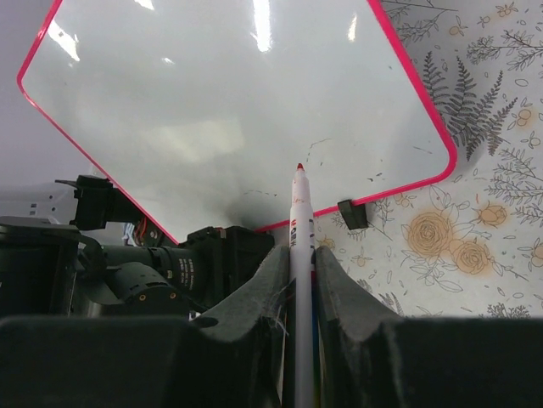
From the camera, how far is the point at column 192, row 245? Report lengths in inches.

Looks like 15.6 in.

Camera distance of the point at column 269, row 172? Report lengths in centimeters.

Roughly 39.3 cm from the viewpoint.

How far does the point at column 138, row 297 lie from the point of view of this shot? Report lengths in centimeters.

26.3 cm.

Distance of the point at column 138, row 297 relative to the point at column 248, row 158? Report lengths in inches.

About 7.4 in apart.

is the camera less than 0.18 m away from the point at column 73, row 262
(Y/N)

N

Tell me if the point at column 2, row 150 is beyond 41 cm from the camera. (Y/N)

Y

